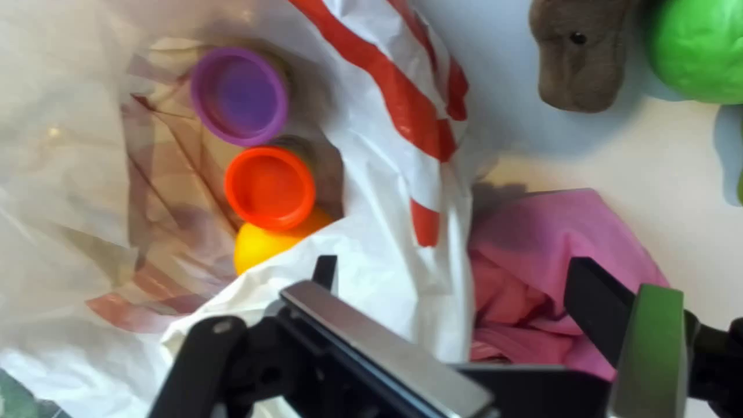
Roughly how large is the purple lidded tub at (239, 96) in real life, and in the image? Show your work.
True size: about 4.8 cm
Opposite edges: (206, 125), (272, 66)
Size in pixels = sqrt((272 - 206)^2 + (125 - 66)^2) = 89 px
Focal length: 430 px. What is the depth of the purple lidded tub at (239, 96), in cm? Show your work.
Distance from the camera = focal length * true size / size in pixels = 430 * 4.8 / 89 = 23.2 cm
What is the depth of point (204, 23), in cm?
22.7
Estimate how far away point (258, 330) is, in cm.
11.0
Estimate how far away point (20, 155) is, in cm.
22.3
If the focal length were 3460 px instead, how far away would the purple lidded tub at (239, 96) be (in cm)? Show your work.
Distance from the camera = focal length * true size / size in pixels = 3460 * 4.8 / 89 = 186.6 cm
